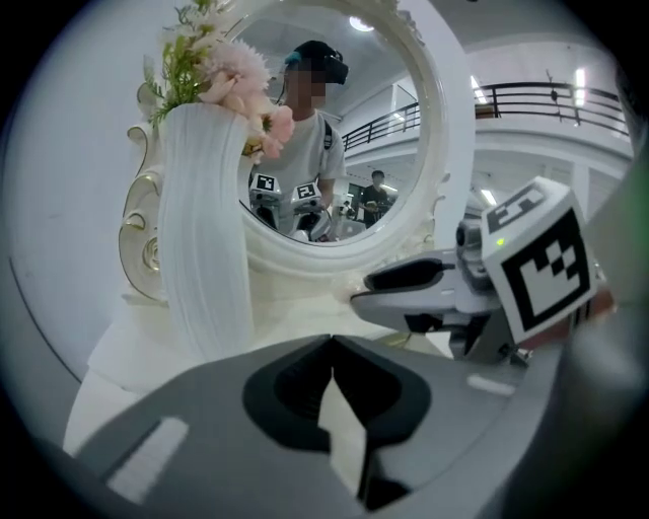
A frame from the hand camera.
Of the ribbed white vase seen at (203,253) and point (365,326), the one with the larger depth is point (365,326).
The camera is separated from point (230,347) by 0.134 m.
Out of point (394,268) and point (272,241), the one further from the camera is point (272,241).
Comparing point (289,268) and point (244,311), the smaller distance from the camera belongs to point (244,311).
